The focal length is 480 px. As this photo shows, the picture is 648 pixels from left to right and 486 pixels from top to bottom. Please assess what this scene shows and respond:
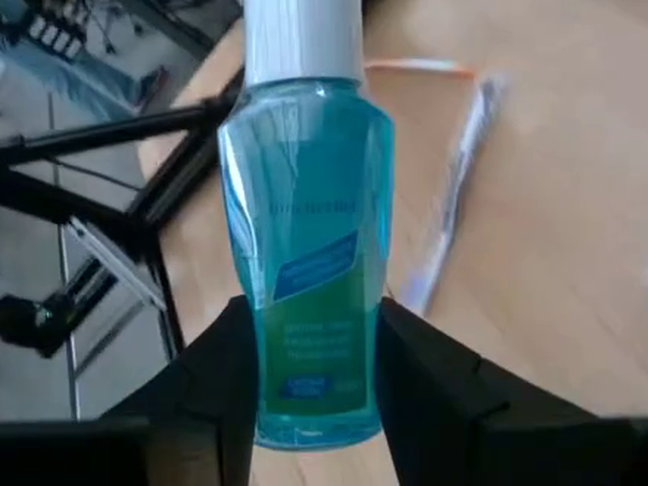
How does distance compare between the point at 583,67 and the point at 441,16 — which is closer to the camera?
the point at 583,67

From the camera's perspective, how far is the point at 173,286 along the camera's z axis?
1.829ft

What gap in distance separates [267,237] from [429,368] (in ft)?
0.12

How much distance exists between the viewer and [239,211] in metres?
0.09

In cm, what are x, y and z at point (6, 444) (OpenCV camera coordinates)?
(-2.3, 1.5, 3.2)

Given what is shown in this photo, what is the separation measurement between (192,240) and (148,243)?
0.284 feet

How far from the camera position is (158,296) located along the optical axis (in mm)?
554

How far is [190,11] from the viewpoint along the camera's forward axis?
1.96m

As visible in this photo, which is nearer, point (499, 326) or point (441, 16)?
point (499, 326)

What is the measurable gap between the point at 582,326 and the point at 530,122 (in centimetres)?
14.2

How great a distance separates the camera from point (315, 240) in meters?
0.09

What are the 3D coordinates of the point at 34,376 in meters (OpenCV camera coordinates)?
(-1.625, 0.751, 2.523)

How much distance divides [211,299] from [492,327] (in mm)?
295

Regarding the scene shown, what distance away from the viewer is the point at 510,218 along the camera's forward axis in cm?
33.5

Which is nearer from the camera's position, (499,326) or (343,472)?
(499,326)

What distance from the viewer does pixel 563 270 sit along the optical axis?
0.31 meters

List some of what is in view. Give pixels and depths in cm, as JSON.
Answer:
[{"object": "blue bottle", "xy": [307, 256], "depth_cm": 8.9}]

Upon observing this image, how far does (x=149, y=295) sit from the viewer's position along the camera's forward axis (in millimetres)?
551
